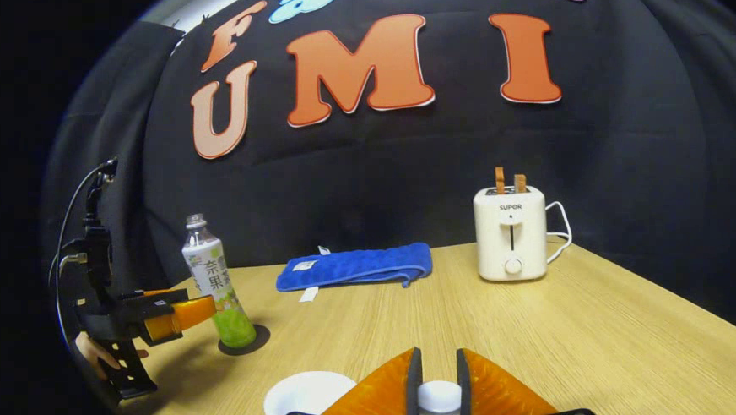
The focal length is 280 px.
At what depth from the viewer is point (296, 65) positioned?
66.8cm

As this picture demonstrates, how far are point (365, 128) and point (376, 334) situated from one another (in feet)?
1.749

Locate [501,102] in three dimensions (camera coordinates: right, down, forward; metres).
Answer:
(0.314, -0.309, 0.574)

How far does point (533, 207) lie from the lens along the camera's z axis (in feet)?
1.229

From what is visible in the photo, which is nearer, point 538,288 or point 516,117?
point 538,288

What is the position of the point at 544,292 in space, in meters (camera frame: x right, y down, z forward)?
(0.269, 0.148, 0.335)

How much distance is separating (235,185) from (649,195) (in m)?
1.169

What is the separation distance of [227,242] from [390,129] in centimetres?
63.9

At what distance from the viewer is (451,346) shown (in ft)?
0.871

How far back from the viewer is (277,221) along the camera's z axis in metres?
0.761

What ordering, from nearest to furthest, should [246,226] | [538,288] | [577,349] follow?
[577,349], [538,288], [246,226]

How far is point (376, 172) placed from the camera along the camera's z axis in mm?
679

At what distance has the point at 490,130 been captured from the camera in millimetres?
596

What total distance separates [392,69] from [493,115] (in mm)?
288

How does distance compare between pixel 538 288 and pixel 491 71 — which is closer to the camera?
pixel 538 288

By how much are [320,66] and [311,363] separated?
2.472ft

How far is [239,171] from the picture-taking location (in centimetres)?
75.5

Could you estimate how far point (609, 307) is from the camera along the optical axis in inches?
8.95

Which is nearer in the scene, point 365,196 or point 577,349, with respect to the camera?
point 577,349

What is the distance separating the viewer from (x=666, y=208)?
1.204ft

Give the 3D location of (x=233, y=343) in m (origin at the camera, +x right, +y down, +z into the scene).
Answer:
(-0.212, 0.209, 0.315)

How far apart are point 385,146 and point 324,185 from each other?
0.637 ft

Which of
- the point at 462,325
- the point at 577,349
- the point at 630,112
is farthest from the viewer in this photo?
the point at 630,112
